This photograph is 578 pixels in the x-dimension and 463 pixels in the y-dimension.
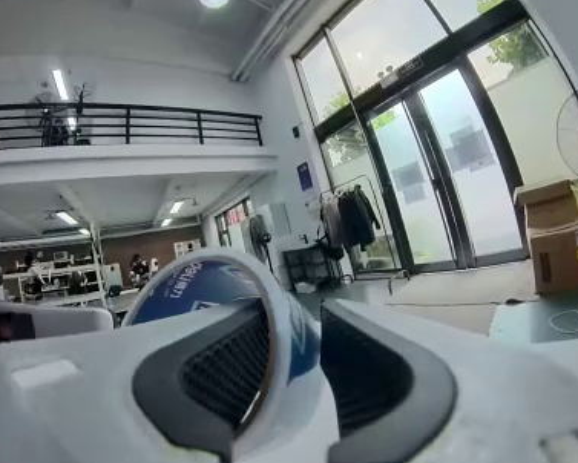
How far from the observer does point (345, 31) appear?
2833 millimetres

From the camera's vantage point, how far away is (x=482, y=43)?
1531mm

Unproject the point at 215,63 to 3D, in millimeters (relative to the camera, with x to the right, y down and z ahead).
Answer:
(-1663, -3565, 4111)

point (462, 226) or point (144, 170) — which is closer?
point (462, 226)

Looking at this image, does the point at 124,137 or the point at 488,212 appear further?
the point at 124,137

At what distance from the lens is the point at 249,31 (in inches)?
158.62

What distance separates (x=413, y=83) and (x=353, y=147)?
129.4 centimetres

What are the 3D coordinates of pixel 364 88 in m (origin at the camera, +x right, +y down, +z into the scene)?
(1.112, -2.087, 2.897)

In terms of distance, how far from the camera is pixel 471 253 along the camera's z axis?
91.47 inches

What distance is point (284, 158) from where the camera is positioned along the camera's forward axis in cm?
423.7

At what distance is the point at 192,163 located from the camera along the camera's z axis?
3.525 meters

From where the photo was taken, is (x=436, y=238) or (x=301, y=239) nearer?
(x=436, y=238)

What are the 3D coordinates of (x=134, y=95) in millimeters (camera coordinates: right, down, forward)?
(-2803, -2276, 3254)

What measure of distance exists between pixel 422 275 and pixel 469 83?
2.447m

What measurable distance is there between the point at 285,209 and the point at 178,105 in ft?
9.431

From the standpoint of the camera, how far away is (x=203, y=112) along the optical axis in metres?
3.878

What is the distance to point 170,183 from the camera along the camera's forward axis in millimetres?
4196

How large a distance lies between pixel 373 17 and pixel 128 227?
8.376 meters

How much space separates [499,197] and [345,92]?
262.5cm

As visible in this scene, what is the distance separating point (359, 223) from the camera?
2864mm

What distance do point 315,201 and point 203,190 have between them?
118.52 inches
